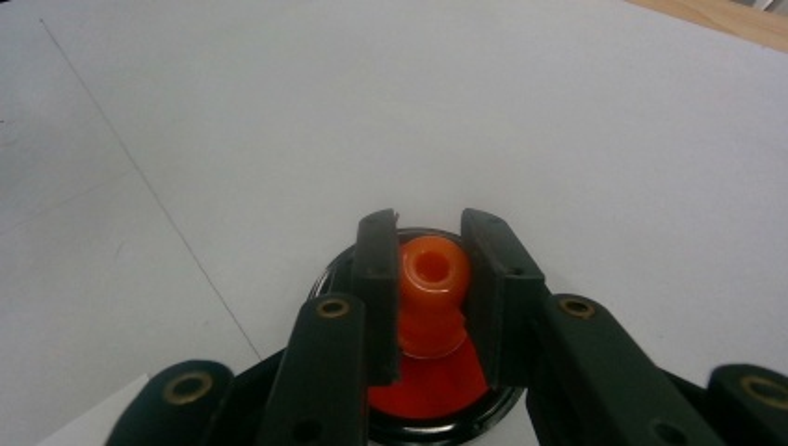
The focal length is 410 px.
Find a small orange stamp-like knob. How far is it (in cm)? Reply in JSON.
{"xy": [435, 266], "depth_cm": 9.4}
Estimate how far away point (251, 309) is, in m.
0.138
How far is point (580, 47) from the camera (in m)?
0.231
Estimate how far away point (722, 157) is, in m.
0.173
